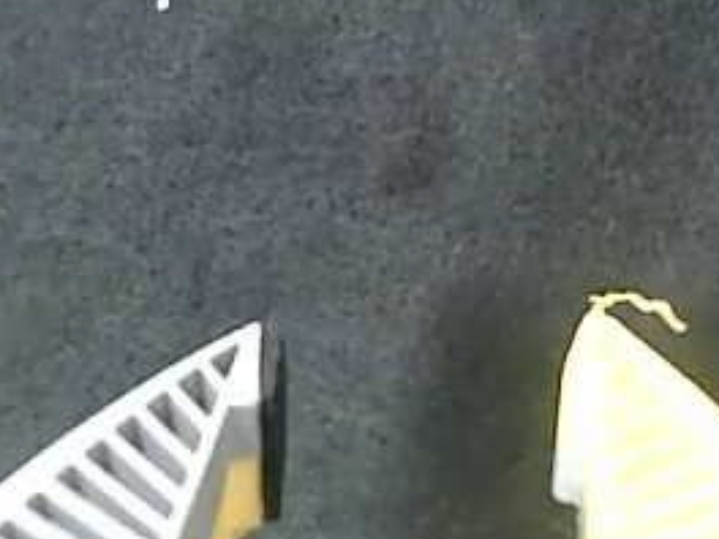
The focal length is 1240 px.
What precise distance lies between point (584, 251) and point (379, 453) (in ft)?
0.11

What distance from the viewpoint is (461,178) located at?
0.15m

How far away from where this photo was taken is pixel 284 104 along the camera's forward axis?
0.522 ft

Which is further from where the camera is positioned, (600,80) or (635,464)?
(600,80)

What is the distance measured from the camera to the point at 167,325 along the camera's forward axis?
0.16m

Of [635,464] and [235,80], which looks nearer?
[635,464]

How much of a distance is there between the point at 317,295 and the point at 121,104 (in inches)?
1.50

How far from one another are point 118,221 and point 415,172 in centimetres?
4.0

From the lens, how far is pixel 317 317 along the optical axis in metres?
0.15

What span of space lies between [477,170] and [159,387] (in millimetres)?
54

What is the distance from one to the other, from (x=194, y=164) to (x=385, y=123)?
1.02 inches

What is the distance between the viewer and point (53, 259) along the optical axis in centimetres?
16.4

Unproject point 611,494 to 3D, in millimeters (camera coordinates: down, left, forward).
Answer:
(18, -20, 101)

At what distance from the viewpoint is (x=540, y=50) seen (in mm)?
152

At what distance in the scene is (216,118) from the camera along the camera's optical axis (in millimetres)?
161

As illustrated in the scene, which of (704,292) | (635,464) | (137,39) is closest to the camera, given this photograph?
(635,464)

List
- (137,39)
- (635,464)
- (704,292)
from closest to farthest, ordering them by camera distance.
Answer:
1. (635,464)
2. (704,292)
3. (137,39)

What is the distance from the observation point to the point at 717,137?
14.5 centimetres

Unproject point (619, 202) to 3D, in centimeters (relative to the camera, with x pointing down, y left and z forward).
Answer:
(-0.8, -3.1, 14.7)

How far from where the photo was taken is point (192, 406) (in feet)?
0.38

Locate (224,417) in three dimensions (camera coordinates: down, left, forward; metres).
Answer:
(0.013, 0.012, 0.114)
